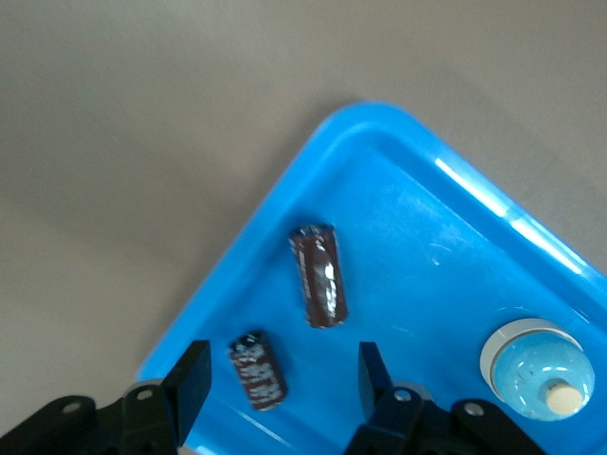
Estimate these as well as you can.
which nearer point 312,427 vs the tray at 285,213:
the tray at 285,213
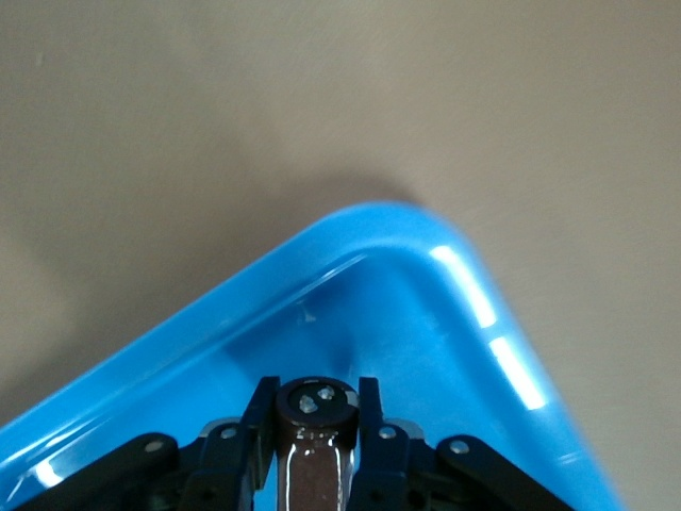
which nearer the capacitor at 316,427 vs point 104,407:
the capacitor at 316,427
